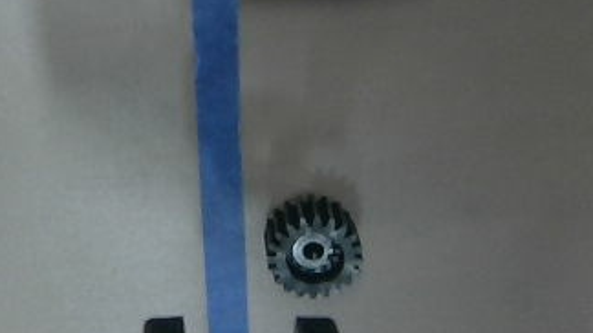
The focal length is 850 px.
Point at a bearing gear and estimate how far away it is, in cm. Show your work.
Position in the image: (312, 240)
Endpoints: (289, 200), (334, 290)
Size in the image = √((334 - 289)² + (290 - 200)²) = 101 px
True size ≈ 2.3 cm
Depth = focal length · true size / size in the image = 850 · 2.3 / 101 = 19.4 cm
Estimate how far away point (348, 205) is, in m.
0.198
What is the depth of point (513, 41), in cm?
18.3
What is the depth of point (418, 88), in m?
0.188
